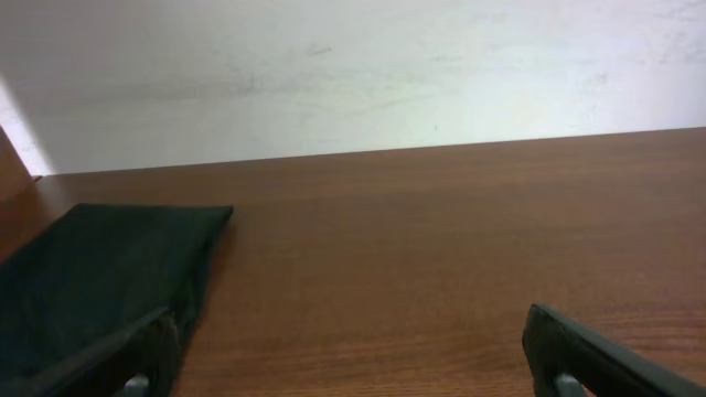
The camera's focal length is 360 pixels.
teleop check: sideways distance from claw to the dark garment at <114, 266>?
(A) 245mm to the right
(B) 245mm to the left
B
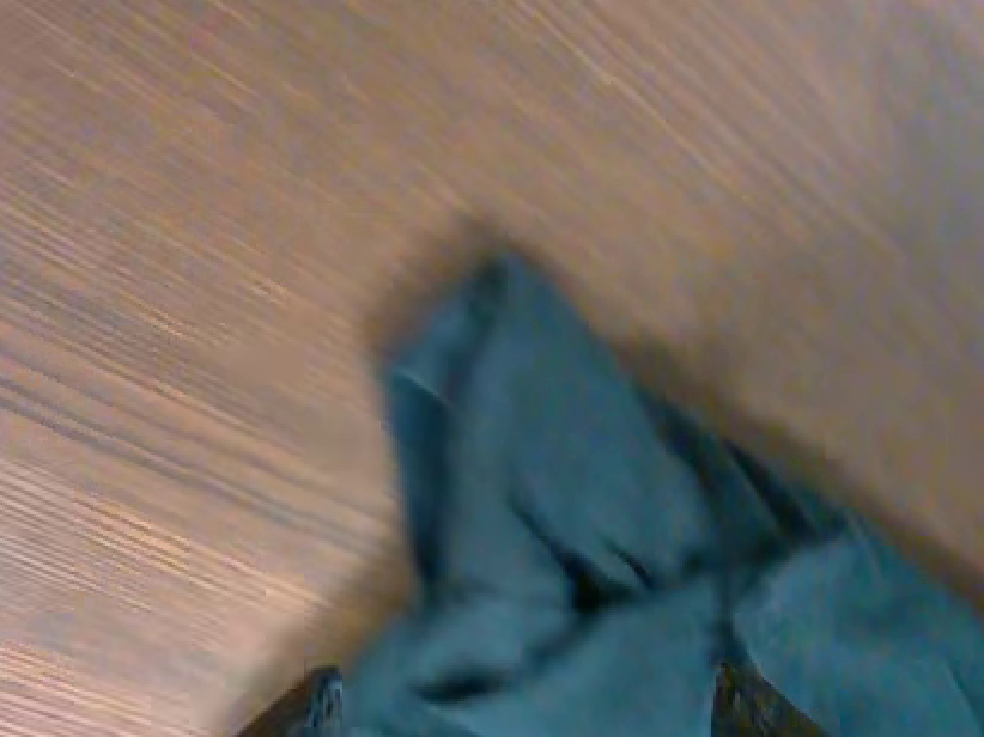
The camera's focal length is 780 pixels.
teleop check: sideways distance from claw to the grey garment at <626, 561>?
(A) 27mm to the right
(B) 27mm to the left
A
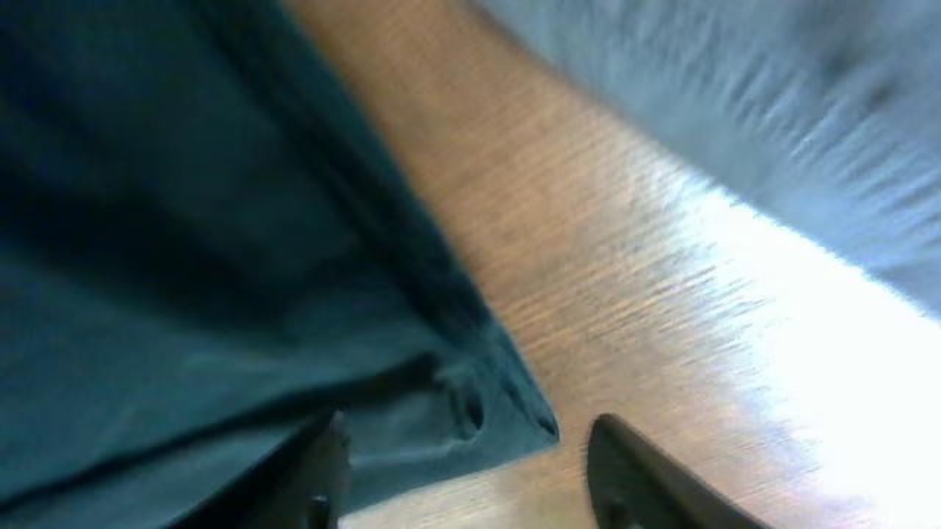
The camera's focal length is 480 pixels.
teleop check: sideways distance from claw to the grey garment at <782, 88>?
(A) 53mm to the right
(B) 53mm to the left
A
